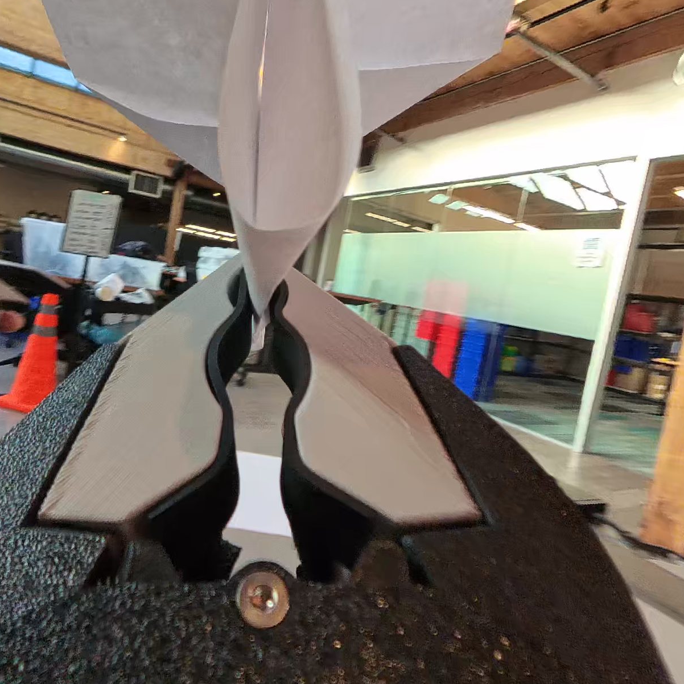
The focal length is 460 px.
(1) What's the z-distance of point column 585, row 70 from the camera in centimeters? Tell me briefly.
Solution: 394.3 cm or so.
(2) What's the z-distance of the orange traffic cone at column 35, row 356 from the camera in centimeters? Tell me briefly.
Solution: 231.4 cm or so.
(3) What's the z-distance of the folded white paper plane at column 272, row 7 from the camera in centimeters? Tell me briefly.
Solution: 7.3 cm or so.
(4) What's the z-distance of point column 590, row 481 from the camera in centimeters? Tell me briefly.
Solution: 344.4 cm or so.
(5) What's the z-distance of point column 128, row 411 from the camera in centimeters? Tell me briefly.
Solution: 7.6 cm or so.
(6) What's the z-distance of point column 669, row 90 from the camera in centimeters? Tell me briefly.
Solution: 386.3 cm or so.
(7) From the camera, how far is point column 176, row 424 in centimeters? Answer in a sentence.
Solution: It's about 7.6 cm away.
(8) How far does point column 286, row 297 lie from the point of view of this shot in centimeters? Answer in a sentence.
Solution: The camera is 11.3 cm from point column 286, row 297.
